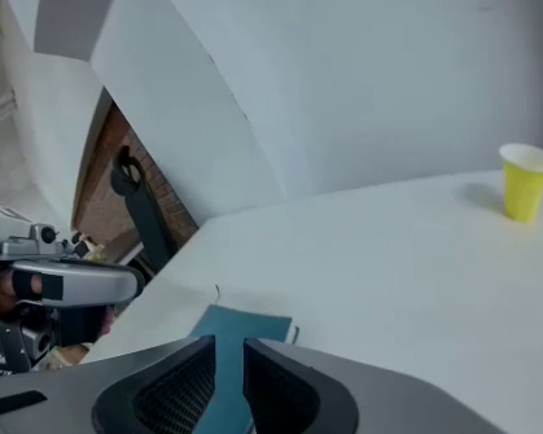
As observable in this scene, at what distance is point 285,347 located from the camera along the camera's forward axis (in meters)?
0.088

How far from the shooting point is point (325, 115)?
0.414m

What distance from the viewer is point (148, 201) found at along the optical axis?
1.984 ft

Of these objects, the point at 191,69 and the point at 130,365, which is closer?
the point at 130,365

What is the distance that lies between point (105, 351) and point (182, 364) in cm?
40.8

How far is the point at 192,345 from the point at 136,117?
0.711 meters

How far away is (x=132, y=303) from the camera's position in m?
0.369

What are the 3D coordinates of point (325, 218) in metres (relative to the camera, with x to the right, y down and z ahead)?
(0.101, 0.002, 0.365)

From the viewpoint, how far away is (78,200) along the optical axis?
174.2 cm

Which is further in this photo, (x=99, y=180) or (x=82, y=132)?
(x=99, y=180)

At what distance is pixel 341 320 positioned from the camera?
0.627ft

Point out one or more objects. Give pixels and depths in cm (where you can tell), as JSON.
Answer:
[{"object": "notebook", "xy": [240, 329], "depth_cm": 20.7}, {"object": "yellow cup", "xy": [522, 182]}]

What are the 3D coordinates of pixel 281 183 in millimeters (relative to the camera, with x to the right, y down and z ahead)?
(26, -81, 476)

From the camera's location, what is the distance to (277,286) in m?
0.267

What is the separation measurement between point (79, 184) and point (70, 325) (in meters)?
2.126

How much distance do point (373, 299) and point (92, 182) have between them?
7.080ft

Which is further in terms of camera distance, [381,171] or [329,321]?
[381,171]

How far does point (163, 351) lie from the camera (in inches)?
2.67
